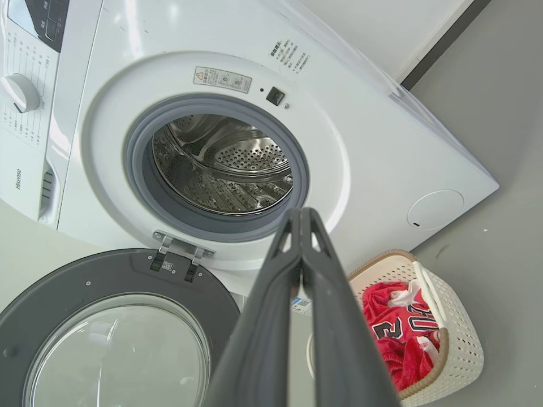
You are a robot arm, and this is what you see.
Q1. Can you estimate how far the door at [106, 328] is from the point at [336, 198]?
A1. 19.5 inches

Q2. The door at [106, 328] is how far from the camera?
A2. 21.0 inches

Q3. Camera-to-point at [148, 308] range?
A3. 22.5 inches

